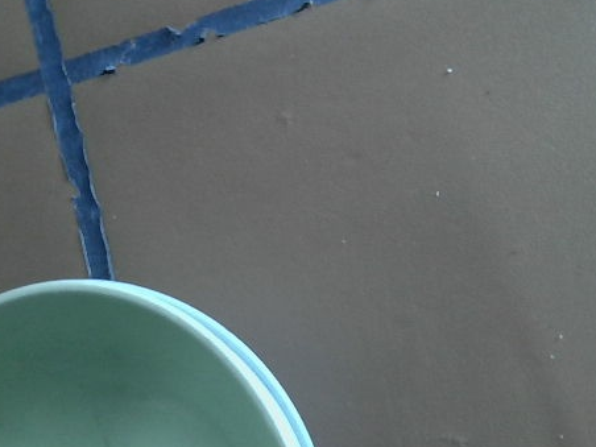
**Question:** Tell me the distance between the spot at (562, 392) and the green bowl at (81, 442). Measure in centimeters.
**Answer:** 16.4 cm.

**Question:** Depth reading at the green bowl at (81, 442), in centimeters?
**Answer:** 20.2 cm.

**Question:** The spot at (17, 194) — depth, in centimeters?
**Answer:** 23.0 cm.

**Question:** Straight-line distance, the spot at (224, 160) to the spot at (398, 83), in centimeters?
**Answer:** 6.9 cm.

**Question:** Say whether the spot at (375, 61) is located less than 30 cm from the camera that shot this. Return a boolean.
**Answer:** True

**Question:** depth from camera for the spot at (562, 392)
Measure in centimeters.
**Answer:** 20.7 cm.

